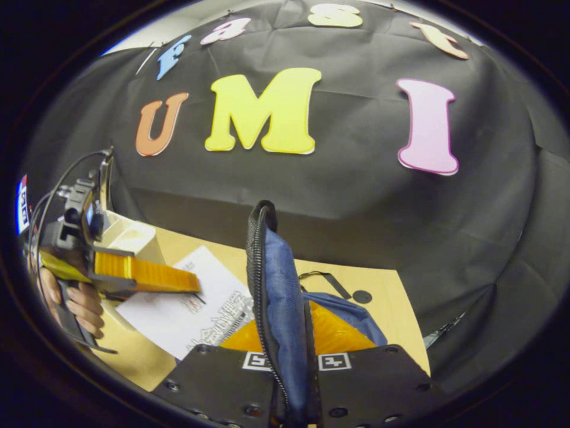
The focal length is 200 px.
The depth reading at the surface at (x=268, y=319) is 8.3 cm.
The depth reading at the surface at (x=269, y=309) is 8.8 cm.
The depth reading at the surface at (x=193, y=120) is 53.2 cm.
